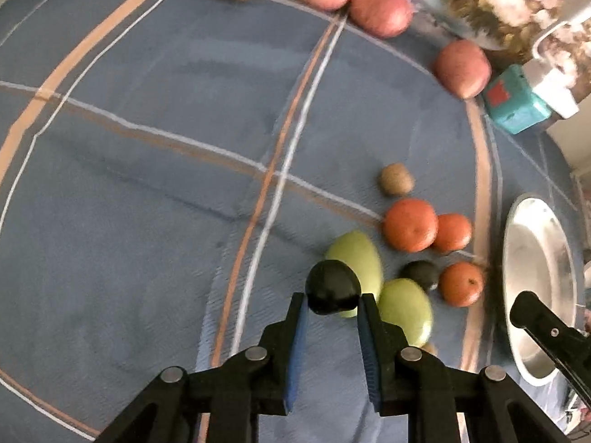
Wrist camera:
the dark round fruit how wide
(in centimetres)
2.5 cm

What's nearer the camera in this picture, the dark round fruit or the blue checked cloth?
the dark round fruit

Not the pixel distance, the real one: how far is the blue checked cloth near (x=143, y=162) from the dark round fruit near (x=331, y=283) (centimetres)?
14.5 cm

